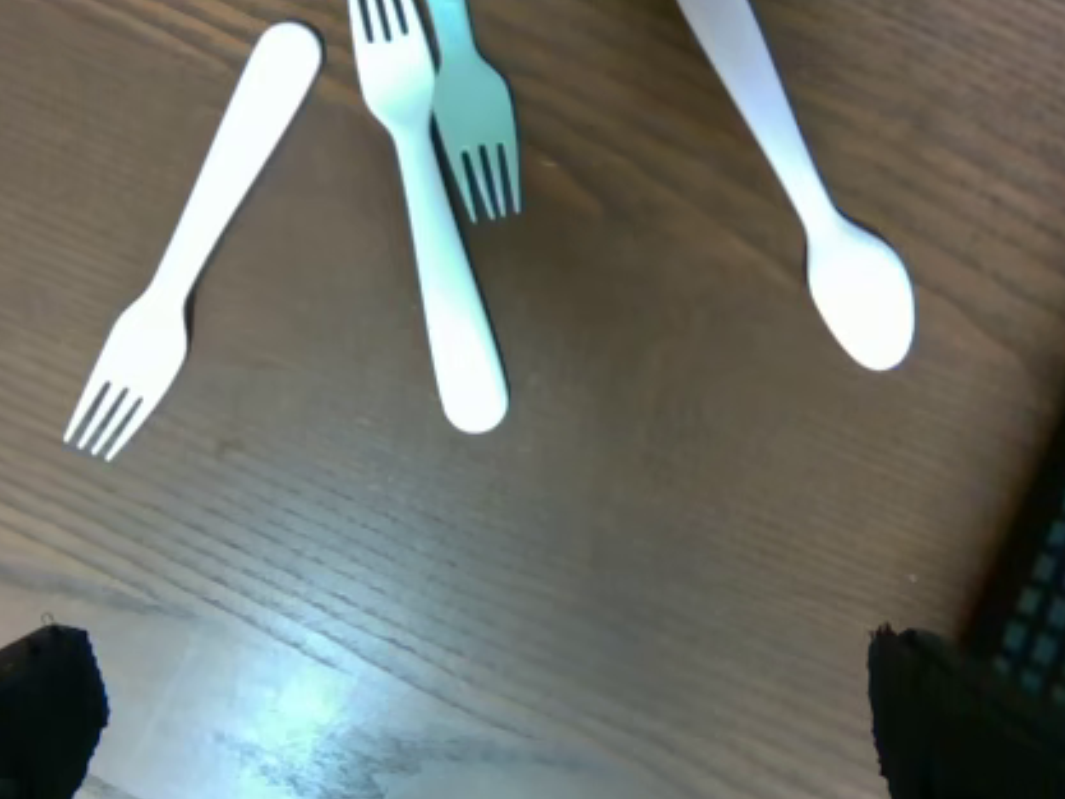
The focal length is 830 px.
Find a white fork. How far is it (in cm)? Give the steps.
Location: (139, 366)
Edges: (93, 454), (305, 29)
Apparent size = √((305 - 93)² + (454 - 29)²) = 475 px
Actual size ≈ 16.4 cm
Distance from the camera = focal length × actual size / apparent size = 830 × 16.4 / 475 = 28.7 cm
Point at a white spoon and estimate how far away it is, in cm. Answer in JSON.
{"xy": [859, 279], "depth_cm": 28.6}
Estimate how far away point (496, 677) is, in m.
0.287
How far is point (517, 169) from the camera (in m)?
0.286
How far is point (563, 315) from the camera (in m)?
0.289
